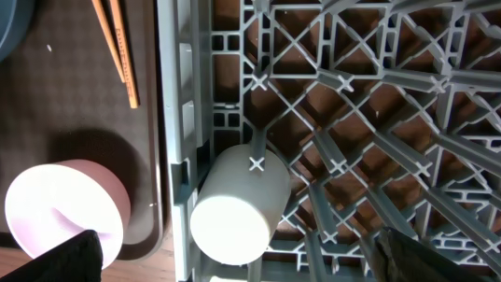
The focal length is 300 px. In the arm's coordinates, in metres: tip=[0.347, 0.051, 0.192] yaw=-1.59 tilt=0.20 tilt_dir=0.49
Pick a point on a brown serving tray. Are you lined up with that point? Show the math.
Brown serving tray: pixel (41, 112)
Spot straight below the gripper: (253, 134)
Gap right in the image ≈ -0.219 m
Gap up in the image ≈ 0.011 m
Image right, in the arm's axes = (cos(yaw), sin(yaw)) = (cos(-1.59), sin(-1.59)) = (-0.019, -1.000)
Image up, in the arm's axes = (-sin(yaw), cos(yaw)) = (1.000, -0.019)
Move = gap right × image right + gap up × image up = -0.219 × (-0.019, -1.000) + 0.011 × (1.000, -0.019) = (0.015, 0.219) m
Target = tip + move = (0.347, 0.051) + (0.015, 0.219) = (0.362, 0.270) m
Distance to move = √(0.015² + 0.219²) = 0.220 m
Lined up (within 0.02 m)? 0.220 ≥ 0.02, so no
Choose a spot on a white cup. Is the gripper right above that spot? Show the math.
White cup: pixel (244, 195)
Spot straight below the gripper: (253, 134)
Gap right in the image ≈ -0.002 m
Gap up in the image ≈ -0.029 m
Image right, in the arm's axes = (cos(yaw), sin(yaw)) = (cos(-1.59), sin(-1.59)) = (-0.019, -1.000)
Image up, in the arm's axes = (-sin(yaw), cos(yaw)) = (1.000, -0.019)
Move = gap right × image right + gap up × image up = -0.002 × (-0.019, -1.000) + (-0.029) × (1.000, -0.019) = (-0.029, 0.003) m
Target = tip + move = (0.347, 0.051) + (-0.029, 0.003) = (0.318, 0.054) m
Distance to move = √((-0.029)² + 0.003²) = 0.029 m
Lined up (within 0.02 m)? 0.029 ≥ 0.02, so no
